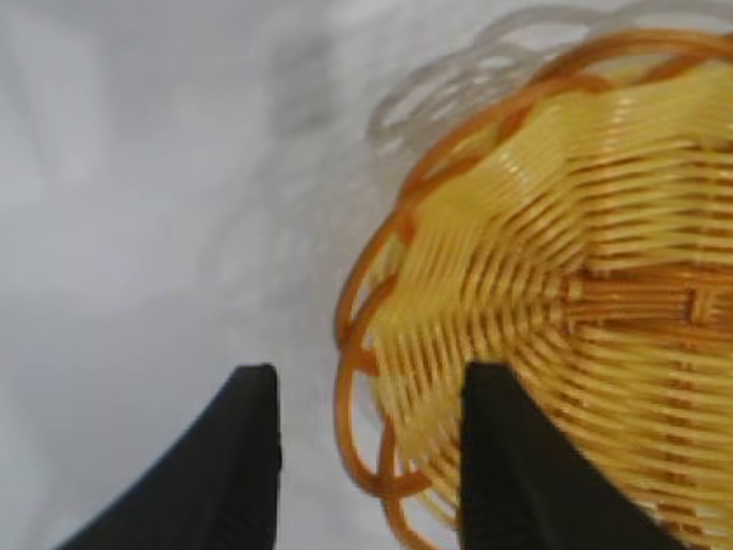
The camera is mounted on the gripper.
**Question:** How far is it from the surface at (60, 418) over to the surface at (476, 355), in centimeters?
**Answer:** 10 centimeters.

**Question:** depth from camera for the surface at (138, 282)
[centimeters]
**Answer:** 20 centimeters.

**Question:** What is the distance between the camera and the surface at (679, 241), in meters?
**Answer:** 0.19 meters.

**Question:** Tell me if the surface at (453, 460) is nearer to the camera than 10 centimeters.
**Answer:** No.

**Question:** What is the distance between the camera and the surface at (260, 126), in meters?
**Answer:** 0.19 meters.

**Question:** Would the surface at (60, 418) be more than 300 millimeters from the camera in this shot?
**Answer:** No.

